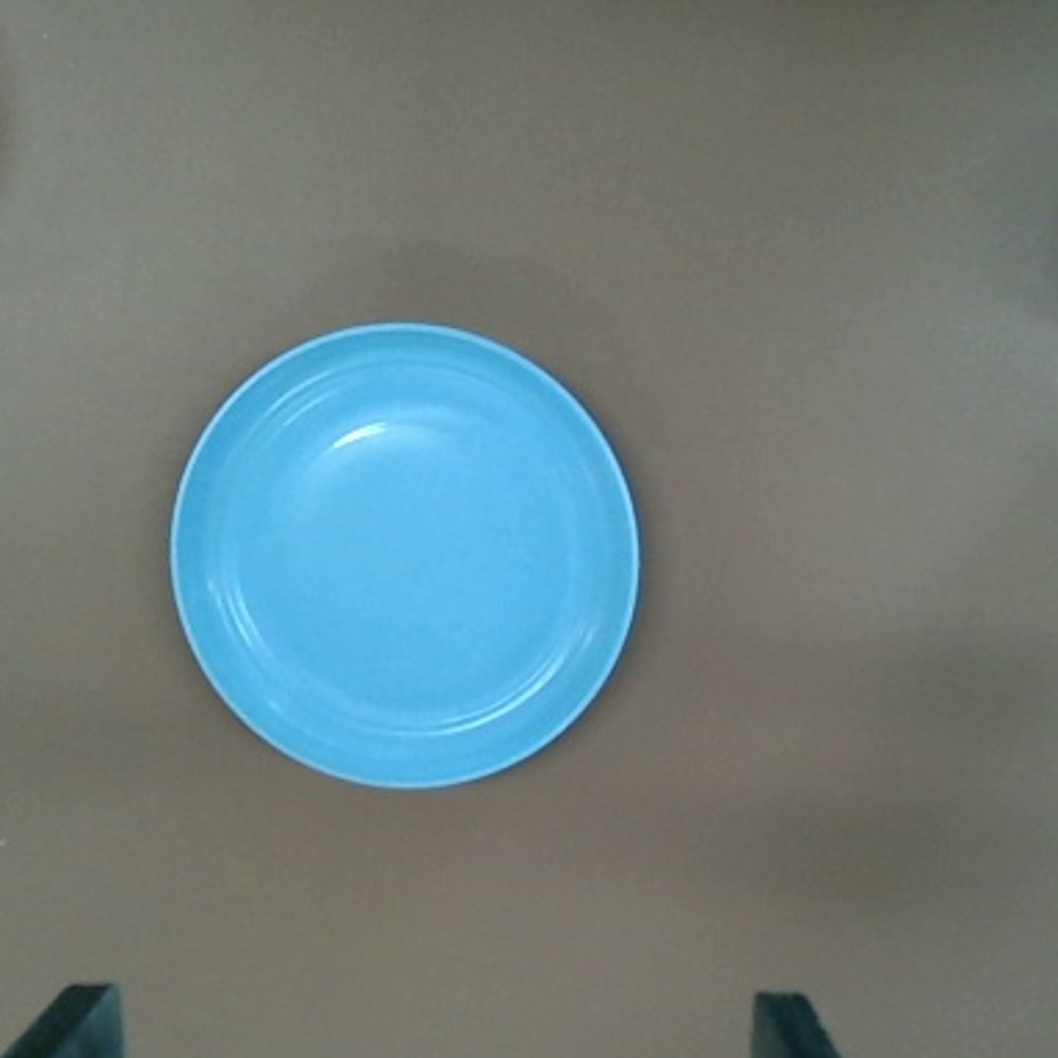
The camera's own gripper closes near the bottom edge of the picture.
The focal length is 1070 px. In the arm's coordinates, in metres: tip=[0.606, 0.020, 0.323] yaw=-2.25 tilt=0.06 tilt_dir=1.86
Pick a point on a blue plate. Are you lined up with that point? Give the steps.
Blue plate: pixel (410, 542)
Where the gripper would land: (512, 643)
Error right in the picture ≈ -0.044 m
Error up in the picture ≈ 0.045 m
Picture right, in the arm's axes = (cos(yaw), sin(yaw)) = (cos(-2.25), sin(-2.25)) = (-0.628, -0.778)
Picture up, in the arm's axes = (-sin(yaw), cos(yaw)) = (0.778, -0.628)
Move = error right * picture right + error up * picture up = -0.044 * (-0.628, -0.778) + 0.045 * (0.778, -0.628) = (0.063, 0.006) m
Target = tip + move = (0.606, 0.020) + (0.063, 0.006) = (0.669, 0.026) m
Length of the move = sqrt(0.063^2 + 0.006^2) = 0.063 m
Lined up (within 0.02 m)? 0.063 >= 0.02, so no
